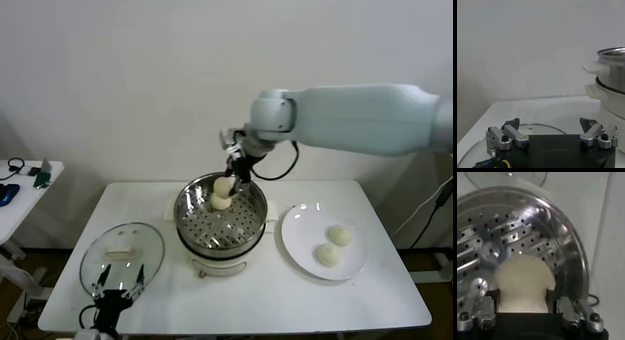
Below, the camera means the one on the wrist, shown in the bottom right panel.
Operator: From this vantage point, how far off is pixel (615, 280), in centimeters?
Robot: Close to 55.7 cm.
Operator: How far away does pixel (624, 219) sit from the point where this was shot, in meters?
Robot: About 0.599 m.
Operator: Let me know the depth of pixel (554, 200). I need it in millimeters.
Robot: Its depth is about 611 mm.
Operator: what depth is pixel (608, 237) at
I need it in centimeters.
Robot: It's roughly 63.4 cm from the lens.
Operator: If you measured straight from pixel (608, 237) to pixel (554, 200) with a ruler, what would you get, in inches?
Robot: They're about 7.8 in apart.
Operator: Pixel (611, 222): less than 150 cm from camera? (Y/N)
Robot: Y
